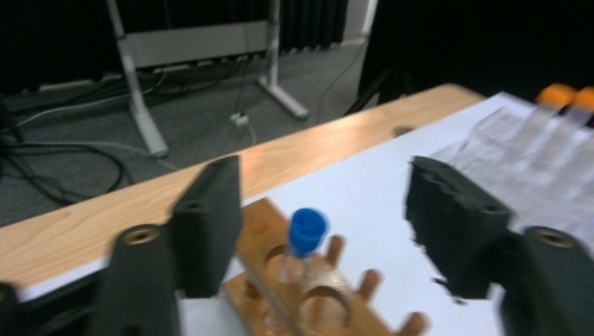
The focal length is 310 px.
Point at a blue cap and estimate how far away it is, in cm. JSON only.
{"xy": [308, 227], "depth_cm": 12.7}
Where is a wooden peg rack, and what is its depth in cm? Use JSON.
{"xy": [320, 308], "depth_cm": 13.7}
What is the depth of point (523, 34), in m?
0.939
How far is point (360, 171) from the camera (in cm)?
35.2
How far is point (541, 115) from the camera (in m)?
0.286
